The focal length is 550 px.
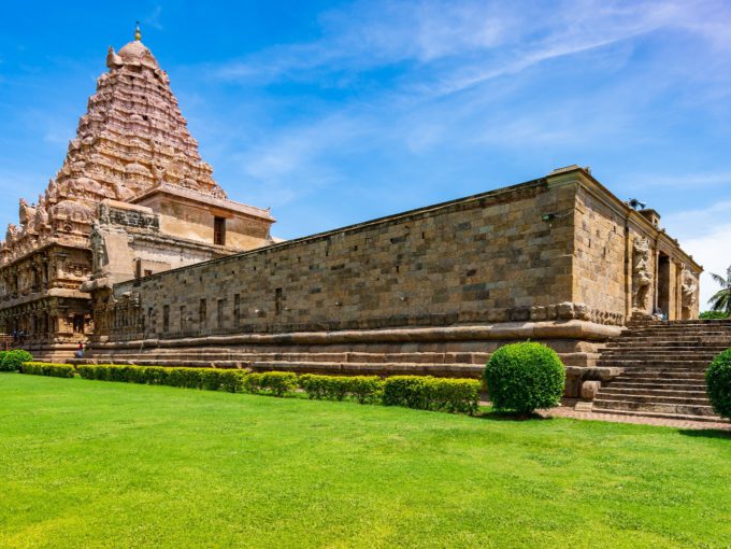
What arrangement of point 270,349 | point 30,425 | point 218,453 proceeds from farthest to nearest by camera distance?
point 270,349 > point 30,425 > point 218,453

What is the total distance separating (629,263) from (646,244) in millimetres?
1128

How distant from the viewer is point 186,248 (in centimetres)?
3462

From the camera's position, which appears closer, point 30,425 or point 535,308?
point 30,425

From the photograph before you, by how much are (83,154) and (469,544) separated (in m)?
48.3

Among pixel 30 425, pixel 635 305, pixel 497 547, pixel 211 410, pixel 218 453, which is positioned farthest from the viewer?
pixel 635 305

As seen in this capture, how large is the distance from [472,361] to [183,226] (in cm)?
2608

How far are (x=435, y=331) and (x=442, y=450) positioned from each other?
26.4ft

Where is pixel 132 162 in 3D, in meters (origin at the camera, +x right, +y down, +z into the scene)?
(-18.35, -8.92, 45.44)

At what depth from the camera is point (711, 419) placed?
368 inches

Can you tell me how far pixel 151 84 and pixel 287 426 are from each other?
159ft

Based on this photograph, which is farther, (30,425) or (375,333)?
(375,333)

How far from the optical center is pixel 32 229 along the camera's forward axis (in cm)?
4176

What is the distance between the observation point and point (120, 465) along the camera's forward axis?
6600mm

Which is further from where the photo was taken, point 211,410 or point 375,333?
point 375,333

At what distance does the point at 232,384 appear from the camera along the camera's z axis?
56.2ft

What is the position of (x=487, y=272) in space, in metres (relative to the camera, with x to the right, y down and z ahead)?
(3.27, -0.04, 14.40)

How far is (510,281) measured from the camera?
13840 millimetres

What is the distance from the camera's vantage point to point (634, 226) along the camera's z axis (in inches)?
617

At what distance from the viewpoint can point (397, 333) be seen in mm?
16210

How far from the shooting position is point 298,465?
21.1 ft

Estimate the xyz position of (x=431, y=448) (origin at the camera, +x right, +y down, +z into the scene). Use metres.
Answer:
(0.90, 2.33, 7.33)

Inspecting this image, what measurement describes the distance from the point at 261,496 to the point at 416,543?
70.3 inches
